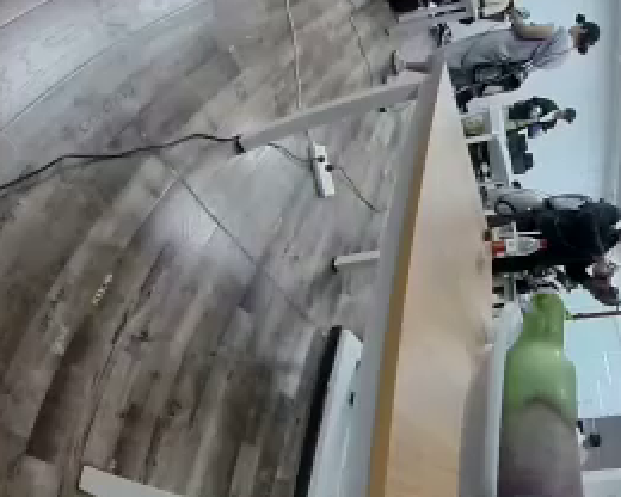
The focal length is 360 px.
Seen from the camera, point (390,120) lies at a depth of 277.5 centimeters.
The table located at (431,354) is at a depth of 54.4 centimeters.
The segment joining point (471,359) and the table located at (431,354) has a length of 33.8 centimeters.
As far as I can tell, point (354,75) is 236.7 centimeters from the camera.
In camera coordinates, point (328,340) has a depth of 164.2 centimeters.
The distance between the lens and point (478,311) is 98.9 centimeters.
